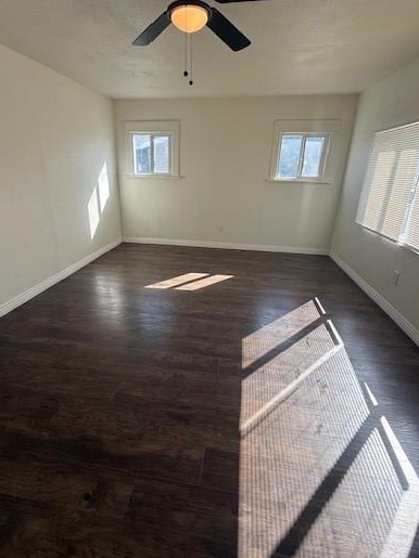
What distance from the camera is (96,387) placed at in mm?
1847

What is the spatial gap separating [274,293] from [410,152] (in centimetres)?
198

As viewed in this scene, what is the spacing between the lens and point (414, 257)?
2.65 m

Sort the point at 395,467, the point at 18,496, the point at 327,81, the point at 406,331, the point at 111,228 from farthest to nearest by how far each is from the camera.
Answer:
the point at 111,228 > the point at 327,81 > the point at 406,331 > the point at 395,467 > the point at 18,496

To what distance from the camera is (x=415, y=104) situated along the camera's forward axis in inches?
106

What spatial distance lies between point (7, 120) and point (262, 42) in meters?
2.49

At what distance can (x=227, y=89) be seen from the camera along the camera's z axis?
3.72 metres

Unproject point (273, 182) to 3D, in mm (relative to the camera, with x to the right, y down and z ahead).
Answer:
(1051, -1639, 4564)

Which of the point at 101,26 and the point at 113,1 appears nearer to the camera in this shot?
the point at 113,1

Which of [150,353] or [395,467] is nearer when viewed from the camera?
[395,467]

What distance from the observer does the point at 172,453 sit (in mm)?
1466

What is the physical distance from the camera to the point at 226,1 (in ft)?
4.33

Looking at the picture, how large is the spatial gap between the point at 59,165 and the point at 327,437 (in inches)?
151

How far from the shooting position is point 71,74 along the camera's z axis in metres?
3.12

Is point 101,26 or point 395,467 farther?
point 101,26

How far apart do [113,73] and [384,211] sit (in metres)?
3.56

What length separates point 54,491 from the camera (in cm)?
127

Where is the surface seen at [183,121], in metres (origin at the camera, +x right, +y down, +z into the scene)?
(-0.44, -2.63, 4.39)

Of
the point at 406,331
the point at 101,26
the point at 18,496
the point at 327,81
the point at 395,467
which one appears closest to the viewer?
the point at 18,496

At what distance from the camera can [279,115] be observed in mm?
4202

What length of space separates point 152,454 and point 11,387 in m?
1.12

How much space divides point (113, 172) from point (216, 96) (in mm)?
2113

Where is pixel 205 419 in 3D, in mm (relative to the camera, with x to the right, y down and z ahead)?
(-29, 842, 1670)
